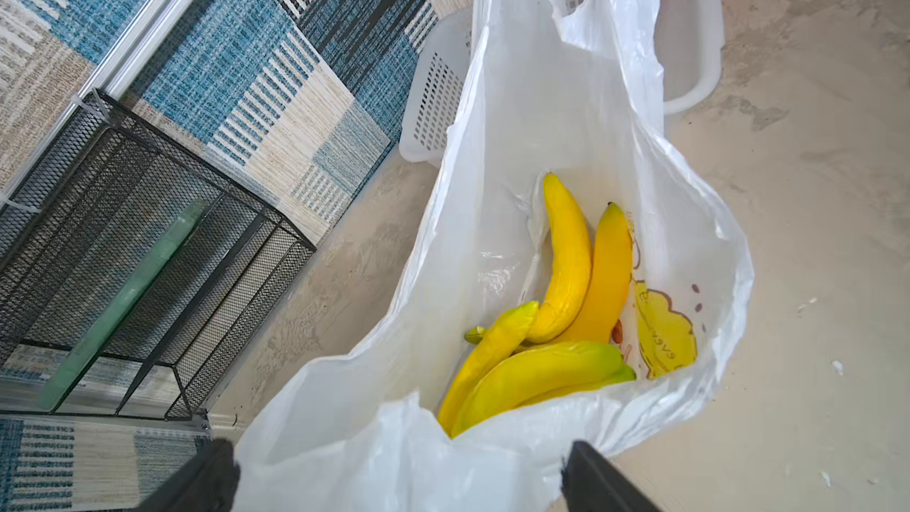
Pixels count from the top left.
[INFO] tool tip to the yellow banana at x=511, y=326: 24 centimeters
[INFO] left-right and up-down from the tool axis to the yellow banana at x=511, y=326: right: 10 centimeters and down: 11 centimeters
